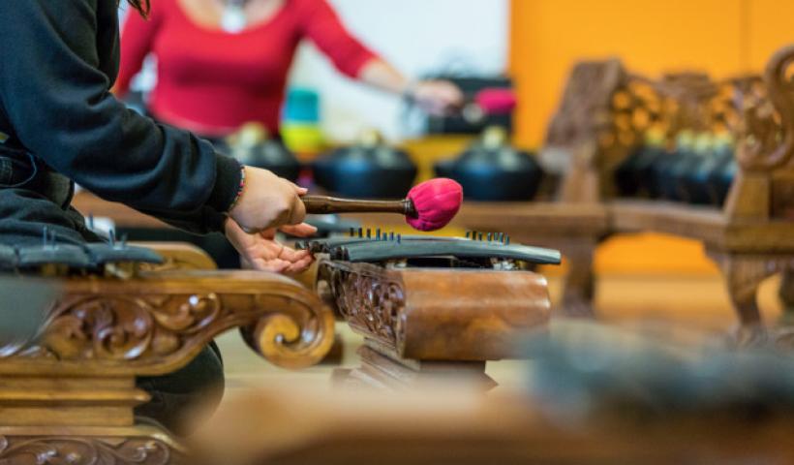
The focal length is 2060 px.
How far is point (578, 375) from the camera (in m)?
2.00
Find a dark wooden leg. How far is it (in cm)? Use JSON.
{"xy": [746, 294], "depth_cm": 492.7}
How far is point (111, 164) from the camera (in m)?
2.87
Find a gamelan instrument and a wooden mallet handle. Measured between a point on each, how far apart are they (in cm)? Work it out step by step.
Gamelan instrument: at (433, 300), depth ≈ 282.7 cm
Wooden mallet handle: at (357, 205), depth ≈ 310.5 cm
Offset across the image ≈ 17.3 cm
Depth offset = 310.5 - 282.7 = 27.8 cm
Straight-line distance = sqrt(offset across the image^2 + depth offset^2) = sqrt(17.3^2 + 27.8^2) = 32.7 cm
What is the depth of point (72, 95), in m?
2.85
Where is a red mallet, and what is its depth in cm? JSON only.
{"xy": [415, 208], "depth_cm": 310.1}
